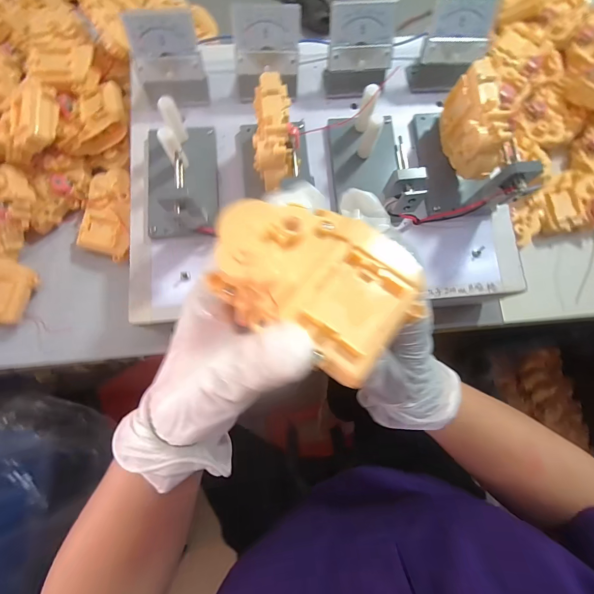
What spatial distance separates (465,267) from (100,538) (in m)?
0.366

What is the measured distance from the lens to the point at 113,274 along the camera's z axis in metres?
0.381

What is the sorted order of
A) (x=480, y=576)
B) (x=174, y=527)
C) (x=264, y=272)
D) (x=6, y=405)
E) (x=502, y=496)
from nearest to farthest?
(x=264, y=272)
(x=480, y=576)
(x=174, y=527)
(x=502, y=496)
(x=6, y=405)

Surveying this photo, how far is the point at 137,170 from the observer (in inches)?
13.26

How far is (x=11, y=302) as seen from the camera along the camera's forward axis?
347mm

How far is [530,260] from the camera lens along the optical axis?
419mm

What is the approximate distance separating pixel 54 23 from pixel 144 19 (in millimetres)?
172

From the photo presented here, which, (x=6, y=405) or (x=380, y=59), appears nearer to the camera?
(x=380, y=59)

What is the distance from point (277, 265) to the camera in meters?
0.145

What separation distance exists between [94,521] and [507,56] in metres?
0.650

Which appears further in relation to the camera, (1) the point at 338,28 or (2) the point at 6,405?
(2) the point at 6,405

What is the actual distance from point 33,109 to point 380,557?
1.576 ft

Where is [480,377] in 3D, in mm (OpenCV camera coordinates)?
(513, 224, 923)

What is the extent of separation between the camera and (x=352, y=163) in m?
0.340

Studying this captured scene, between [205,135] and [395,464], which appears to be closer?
[205,135]

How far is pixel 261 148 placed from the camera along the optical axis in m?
0.264

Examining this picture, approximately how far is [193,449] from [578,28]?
0.683 meters

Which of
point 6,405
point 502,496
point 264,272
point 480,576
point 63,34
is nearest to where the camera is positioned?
point 264,272

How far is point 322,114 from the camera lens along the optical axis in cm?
35.6

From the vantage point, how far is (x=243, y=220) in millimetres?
150

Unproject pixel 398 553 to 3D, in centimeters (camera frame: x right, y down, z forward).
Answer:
(6.4, 16.1, 20.9)

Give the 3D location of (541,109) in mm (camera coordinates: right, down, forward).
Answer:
(310, -238, 411)

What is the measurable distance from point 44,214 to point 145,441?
333mm
